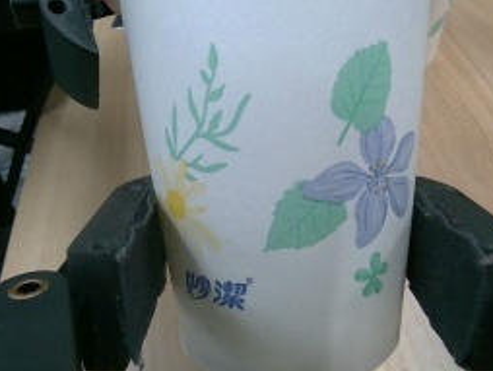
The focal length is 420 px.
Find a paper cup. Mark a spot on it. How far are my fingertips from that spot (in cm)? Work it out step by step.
Where the fingertips would meet: pixel (281, 209), depth ~ 11.2 cm
Paper cup: pixel (274, 35), depth ~ 6.5 cm
Forward = object depth - fingertip depth = 6.5 - 11.2 = -4.7 cm
Right of the fingertips ~ -0.5 cm
Down from the fingertips ~ -2.9 cm
Distance = sqrt(forward**2 + right**2 + down**2) = sqrt((-4.7)**2 + (-0.5)**2 + (-2.9)**2) = 5.5 cm
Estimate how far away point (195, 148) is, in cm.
7.4
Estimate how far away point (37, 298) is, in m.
0.065
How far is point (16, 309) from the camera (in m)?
0.062
